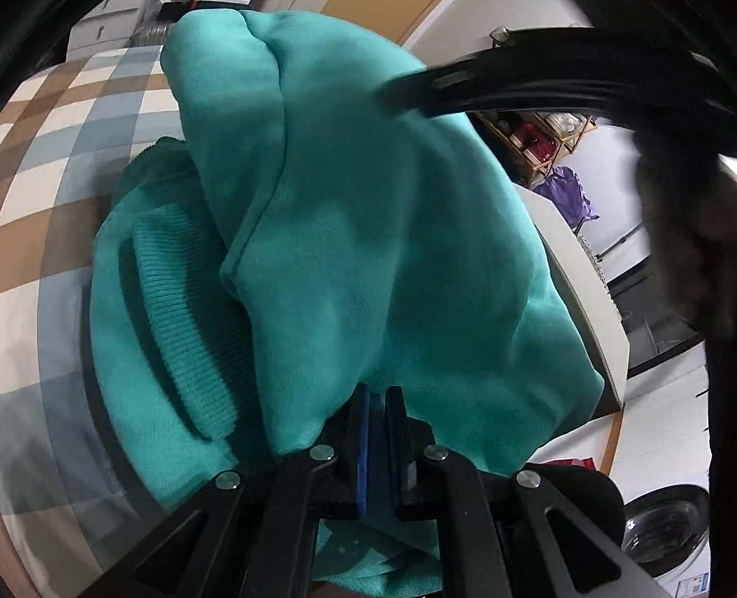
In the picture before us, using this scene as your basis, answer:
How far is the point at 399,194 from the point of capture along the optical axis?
110mm

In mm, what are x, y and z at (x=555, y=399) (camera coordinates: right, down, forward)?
(88, 46, 114)

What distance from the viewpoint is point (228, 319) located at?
9.4 centimetres

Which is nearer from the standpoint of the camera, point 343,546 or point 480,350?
point 343,546

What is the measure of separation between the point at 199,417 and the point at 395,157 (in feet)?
0.38

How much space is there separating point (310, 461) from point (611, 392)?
0.47 m

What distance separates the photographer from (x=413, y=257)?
4.58 inches

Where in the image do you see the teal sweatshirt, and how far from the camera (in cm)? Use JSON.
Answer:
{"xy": [372, 223], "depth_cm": 10.7}

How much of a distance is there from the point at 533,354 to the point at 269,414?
110 millimetres

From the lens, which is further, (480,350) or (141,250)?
(480,350)

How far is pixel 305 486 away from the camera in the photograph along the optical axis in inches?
2.39

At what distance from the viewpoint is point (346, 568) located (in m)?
0.07

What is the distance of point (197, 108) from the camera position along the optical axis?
3.42 inches

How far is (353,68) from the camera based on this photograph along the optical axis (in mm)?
98

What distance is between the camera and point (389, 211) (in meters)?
0.11

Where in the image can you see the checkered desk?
[46,194]

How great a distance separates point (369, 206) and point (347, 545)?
4.91 inches

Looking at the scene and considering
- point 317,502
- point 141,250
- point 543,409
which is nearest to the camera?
point 317,502

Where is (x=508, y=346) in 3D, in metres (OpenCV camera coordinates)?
(0.060, 0.020, 0.117)
